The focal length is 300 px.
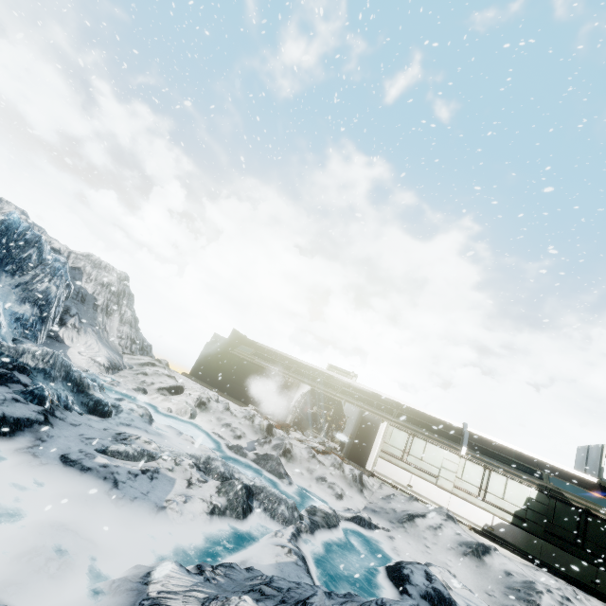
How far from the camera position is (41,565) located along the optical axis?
3449 mm

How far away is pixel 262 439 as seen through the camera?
1404 cm

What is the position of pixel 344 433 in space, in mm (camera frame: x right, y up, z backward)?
(2302, -7278, -16938)

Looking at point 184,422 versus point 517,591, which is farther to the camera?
point 184,422

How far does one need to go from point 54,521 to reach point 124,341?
57.6 ft

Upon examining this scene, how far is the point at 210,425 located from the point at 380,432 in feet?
30.1

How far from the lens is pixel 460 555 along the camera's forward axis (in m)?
10.3

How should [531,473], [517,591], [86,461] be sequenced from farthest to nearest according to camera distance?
[531,473] > [517,591] > [86,461]

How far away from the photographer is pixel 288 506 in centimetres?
780

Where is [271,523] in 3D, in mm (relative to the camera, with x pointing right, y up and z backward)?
(-759, -5268, -7250)

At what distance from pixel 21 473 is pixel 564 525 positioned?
18.8 meters

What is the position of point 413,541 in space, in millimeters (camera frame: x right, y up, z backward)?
(3766, -8130, -10344)

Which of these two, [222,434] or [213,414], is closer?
[222,434]

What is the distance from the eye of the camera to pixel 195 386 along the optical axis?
60.9 ft

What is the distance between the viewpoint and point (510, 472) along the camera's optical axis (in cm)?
1455

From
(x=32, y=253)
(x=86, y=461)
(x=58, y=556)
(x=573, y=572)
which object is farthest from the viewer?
(x=32, y=253)

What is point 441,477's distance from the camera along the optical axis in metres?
14.9

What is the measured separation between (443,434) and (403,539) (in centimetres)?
1174

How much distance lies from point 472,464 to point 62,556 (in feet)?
54.1

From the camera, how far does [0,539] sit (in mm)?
3627

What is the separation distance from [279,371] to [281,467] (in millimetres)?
9275

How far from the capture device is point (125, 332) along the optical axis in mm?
20078

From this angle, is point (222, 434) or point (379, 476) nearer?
point (222, 434)
